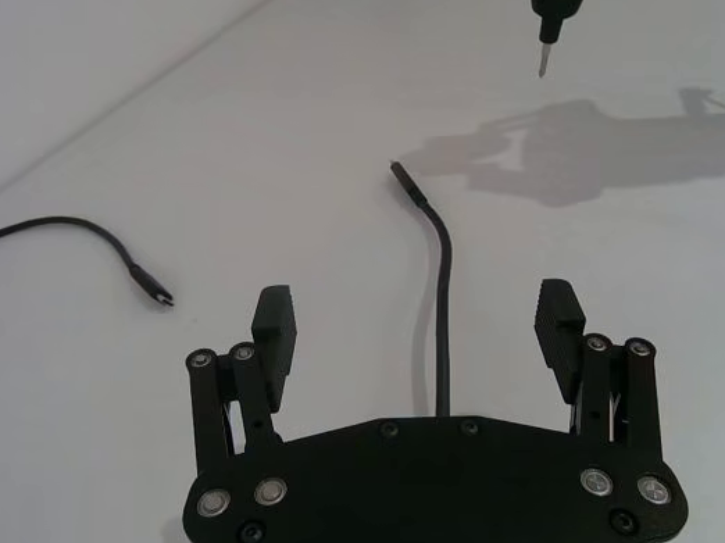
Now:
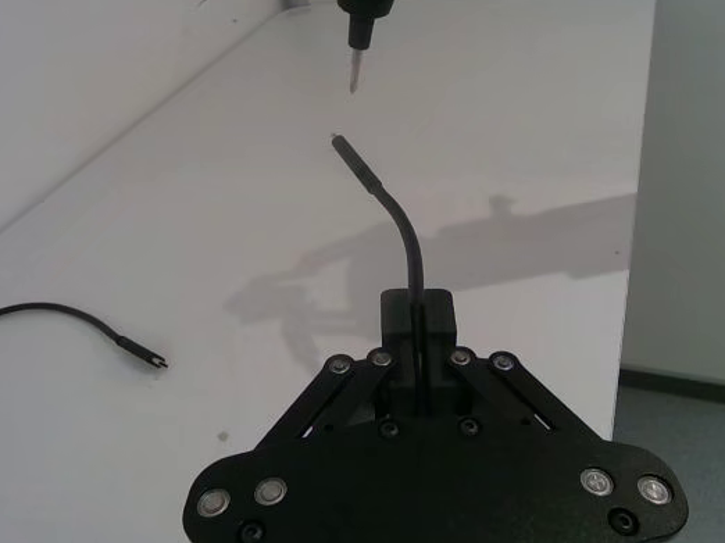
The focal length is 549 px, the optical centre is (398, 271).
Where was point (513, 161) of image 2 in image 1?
[626, 94]
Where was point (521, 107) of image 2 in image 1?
[636, 34]
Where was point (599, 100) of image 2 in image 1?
out of view
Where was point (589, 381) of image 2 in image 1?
out of view
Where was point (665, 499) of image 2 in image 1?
on the gripper
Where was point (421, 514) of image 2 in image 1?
on the gripper
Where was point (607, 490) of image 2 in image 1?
on the gripper
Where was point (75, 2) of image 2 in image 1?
out of view
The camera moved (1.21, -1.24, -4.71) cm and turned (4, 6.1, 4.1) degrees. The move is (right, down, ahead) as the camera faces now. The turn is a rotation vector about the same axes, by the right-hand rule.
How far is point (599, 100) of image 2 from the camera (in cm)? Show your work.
In image 1: out of view, so can't triangulate
Estimated depth ≈ 43.9 cm
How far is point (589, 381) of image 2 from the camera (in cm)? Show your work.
In image 1: out of view, so can't triangulate
Estimated depth ≈ 25.3 cm
